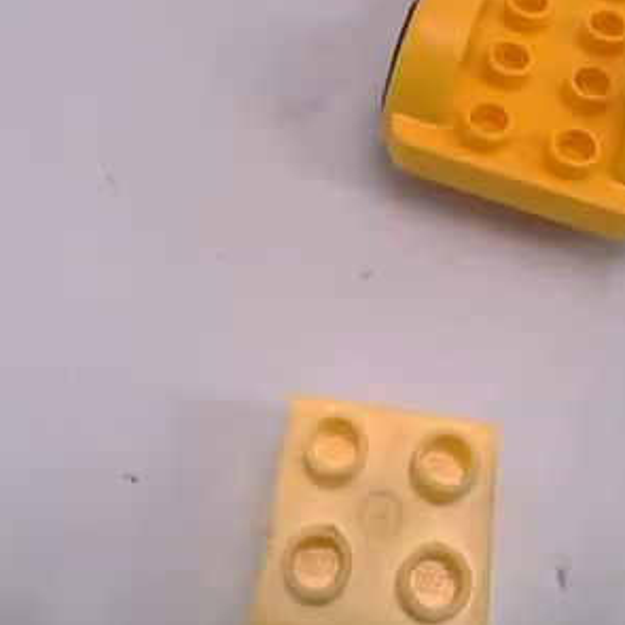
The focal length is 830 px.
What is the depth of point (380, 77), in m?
0.187
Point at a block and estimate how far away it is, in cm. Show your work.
Location: (373, 590)
Endpoints: (266, 550), (493, 562)
Span in pixels = sqrt((493 - 266)^2 + (562 - 550)^2) = 227 px
Real span ≈ 3.1 cm
Depth = focal length * real span / span in pixels = 830 * 3.1 / 227 = 11.3 cm
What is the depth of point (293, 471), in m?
0.119
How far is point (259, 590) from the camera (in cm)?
11.1
